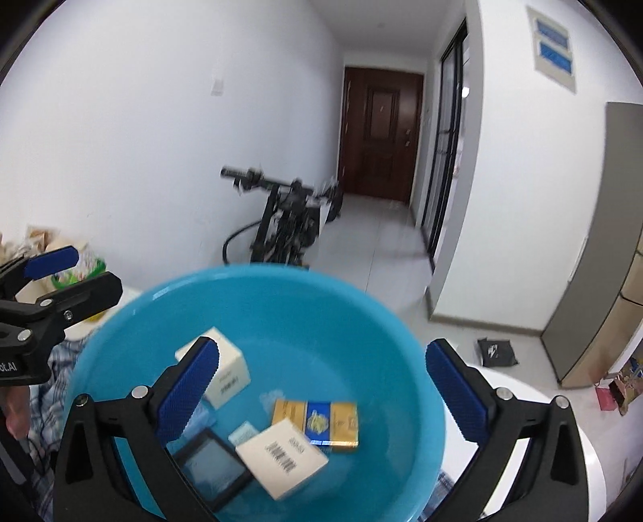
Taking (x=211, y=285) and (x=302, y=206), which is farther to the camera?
(x=302, y=206)

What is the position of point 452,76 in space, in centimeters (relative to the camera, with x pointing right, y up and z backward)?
(121.6, 176.4, -149.7)

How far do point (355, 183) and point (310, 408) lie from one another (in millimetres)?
3852

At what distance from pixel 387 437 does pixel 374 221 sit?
294.3 centimetres

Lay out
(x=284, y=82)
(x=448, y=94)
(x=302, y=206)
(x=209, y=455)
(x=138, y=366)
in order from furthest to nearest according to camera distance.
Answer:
(x=448, y=94), (x=284, y=82), (x=302, y=206), (x=138, y=366), (x=209, y=455)

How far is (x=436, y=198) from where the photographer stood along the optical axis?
7.337ft

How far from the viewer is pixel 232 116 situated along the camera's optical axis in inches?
42.07

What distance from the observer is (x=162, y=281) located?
89.2 centimetres

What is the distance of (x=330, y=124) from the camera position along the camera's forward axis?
2803 mm

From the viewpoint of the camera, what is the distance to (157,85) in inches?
22.23

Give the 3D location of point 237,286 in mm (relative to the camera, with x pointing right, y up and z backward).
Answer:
(-107, -23, -310)

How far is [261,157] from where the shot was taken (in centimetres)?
147.8

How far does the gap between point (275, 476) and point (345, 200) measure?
3.72 metres

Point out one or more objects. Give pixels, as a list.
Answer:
- white table (593, 474)

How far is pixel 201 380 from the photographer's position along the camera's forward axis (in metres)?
0.09

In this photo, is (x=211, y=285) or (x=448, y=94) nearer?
(x=211, y=285)

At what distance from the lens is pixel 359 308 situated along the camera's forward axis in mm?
263

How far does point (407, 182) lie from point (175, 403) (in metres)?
3.92
